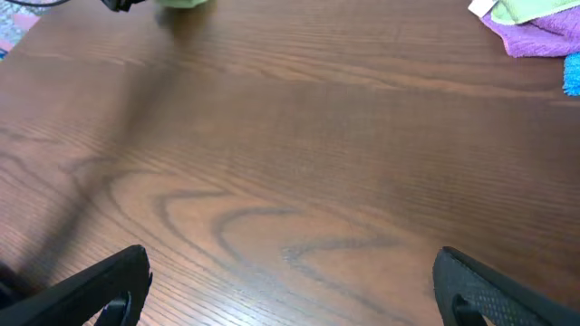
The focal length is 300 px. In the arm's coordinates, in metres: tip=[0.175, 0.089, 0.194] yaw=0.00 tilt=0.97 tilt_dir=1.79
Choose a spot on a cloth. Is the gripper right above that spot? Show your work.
Cloth: pixel (528, 41)
Going straight down, the gripper lands at: (355, 304)
Error right in the picture ≈ 0.214 m
Error up in the picture ≈ 0.253 m
Picture right, in the arm's axes = (cos(yaw), sin(yaw)) = (cos(0.00), sin(0.00)) = (1.000, 0.000)
Picture up, in the arm's axes = (-sin(yaw), cos(yaw)) = (0.000, 1.000)
Move = error right × picture right + error up × picture up = 0.214 × (1.000, 0.000) + 0.253 × (0.000, 1.000) = (0.214, 0.253) m
New position = tip + move = (0.175, 0.089) + (0.214, 0.253) = (0.389, 0.342) m
Distance to move = √(0.214² + 0.253²) = 0.331 m
Lined up (within 0.02 m)? 0.331 ≥ 0.02, so no
